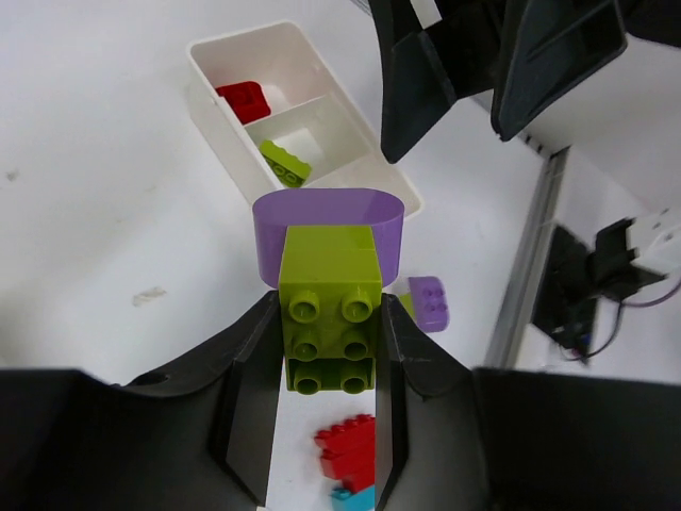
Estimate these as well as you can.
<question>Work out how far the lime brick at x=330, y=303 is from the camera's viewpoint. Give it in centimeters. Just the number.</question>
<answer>13.0</answer>
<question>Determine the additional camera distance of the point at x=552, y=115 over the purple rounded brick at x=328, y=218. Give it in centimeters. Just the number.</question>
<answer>57.1</answer>
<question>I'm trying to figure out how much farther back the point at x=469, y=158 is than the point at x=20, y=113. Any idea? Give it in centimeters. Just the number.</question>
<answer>25.0</answer>
